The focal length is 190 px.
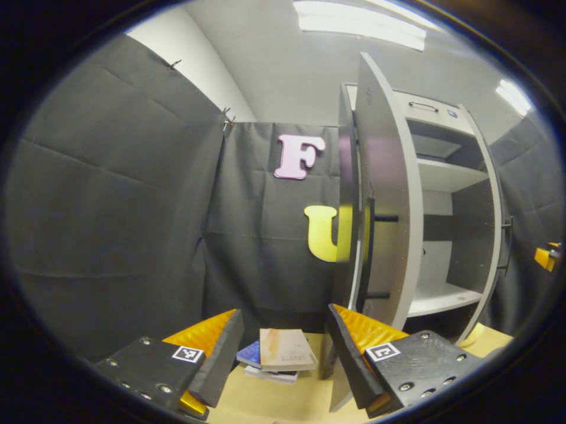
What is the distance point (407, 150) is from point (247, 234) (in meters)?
0.900

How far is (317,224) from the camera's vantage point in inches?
38.00

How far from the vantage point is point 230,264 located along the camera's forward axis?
0.940 metres

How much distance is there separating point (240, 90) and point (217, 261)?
2.631 meters

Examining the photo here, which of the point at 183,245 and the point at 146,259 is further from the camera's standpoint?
the point at 183,245

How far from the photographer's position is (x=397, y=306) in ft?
0.500

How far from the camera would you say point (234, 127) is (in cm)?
122.9

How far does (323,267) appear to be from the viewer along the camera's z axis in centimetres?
91.4

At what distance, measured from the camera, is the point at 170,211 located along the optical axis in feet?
2.513

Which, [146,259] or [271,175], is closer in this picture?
[146,259]

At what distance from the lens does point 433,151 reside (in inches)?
19.77

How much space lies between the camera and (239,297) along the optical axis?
2.946 ft

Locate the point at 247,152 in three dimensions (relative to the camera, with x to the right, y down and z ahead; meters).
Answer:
(-0.230, -0.437, 1.153)

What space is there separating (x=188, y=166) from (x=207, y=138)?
12.01 inches

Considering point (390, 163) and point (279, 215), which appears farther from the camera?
point (279, 215)

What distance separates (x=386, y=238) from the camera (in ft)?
0.784

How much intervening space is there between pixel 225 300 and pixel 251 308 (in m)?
0.151

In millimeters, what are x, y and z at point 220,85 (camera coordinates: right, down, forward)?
(-730, -1734, 1678)

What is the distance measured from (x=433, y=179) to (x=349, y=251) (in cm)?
47.2

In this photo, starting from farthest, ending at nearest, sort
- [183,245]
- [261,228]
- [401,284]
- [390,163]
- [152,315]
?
[261,228]
[183,245]
[152,315]
[390,163]
[401,284]

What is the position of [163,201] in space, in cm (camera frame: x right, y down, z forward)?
(-53.8, -5.5, 72.9)

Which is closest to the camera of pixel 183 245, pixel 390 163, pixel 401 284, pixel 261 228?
pixel 401 284

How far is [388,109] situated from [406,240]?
0.208m
